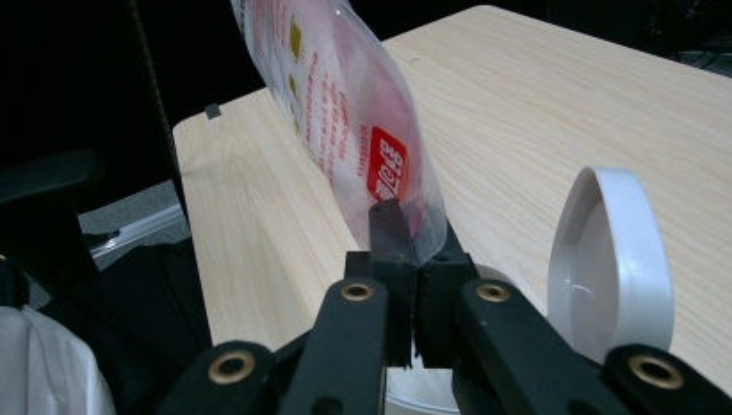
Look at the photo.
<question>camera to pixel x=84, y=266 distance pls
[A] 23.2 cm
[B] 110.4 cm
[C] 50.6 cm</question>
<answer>[C] 50.6 cm</answer>
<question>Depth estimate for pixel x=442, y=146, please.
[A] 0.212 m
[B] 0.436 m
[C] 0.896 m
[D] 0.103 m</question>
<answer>[B] 0.436 m</answer>
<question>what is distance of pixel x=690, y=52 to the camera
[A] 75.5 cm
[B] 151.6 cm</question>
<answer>[B] 151.6 cm</answer>
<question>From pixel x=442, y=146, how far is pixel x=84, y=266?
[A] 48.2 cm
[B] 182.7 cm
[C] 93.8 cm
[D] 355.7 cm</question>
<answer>[A] 48.2 cm</answer>
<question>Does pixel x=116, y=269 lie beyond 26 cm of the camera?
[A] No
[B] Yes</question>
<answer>[B] Yes</answer>
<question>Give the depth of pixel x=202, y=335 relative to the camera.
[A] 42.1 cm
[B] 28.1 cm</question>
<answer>[A] 42.1 cm</answer>
